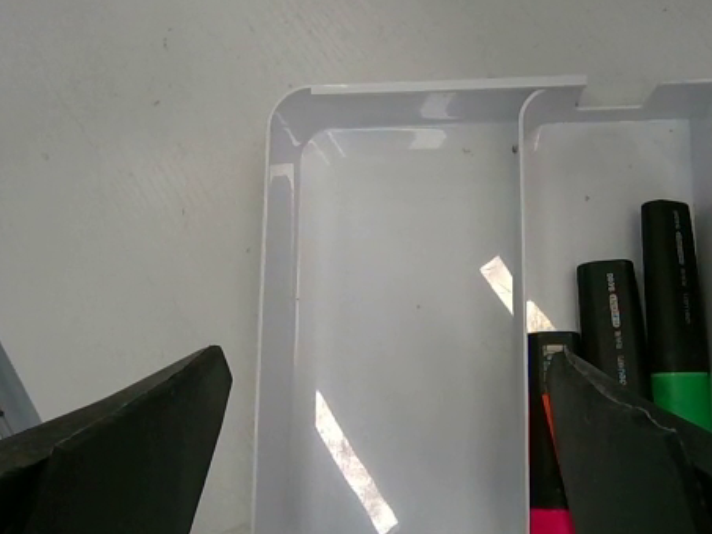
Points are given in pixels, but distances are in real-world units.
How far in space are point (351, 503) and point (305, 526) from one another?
2.4 centimetres

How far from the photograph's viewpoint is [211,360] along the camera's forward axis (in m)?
0.144

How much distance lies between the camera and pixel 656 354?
0.241 m

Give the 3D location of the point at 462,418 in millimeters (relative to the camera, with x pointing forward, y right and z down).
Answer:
(270, 48, 68)

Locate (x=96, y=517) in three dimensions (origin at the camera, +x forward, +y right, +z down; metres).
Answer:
(0.092, -0.038, 0.037)

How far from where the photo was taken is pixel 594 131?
0.279 meters

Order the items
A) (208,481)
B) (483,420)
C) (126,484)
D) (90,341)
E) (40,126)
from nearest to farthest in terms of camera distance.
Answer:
(126,484) → (483,420) → (208,481) → (90,341) → (40,126)

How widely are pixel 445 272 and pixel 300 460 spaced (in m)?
0.109

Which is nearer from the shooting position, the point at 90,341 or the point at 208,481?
the point at 208,481

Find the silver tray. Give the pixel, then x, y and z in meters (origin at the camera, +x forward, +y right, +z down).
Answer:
[274, 305], at (0.273, -0.035, 0.017)

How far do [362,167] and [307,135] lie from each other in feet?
0.100

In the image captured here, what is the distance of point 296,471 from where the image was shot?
281 mm

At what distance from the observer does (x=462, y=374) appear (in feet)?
0.897

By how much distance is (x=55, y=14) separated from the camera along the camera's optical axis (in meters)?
0.357

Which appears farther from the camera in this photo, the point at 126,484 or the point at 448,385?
the point at 448,385

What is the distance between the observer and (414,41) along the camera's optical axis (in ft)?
1.017

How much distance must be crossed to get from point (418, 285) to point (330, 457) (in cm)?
8.9

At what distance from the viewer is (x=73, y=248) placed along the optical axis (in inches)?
12.96
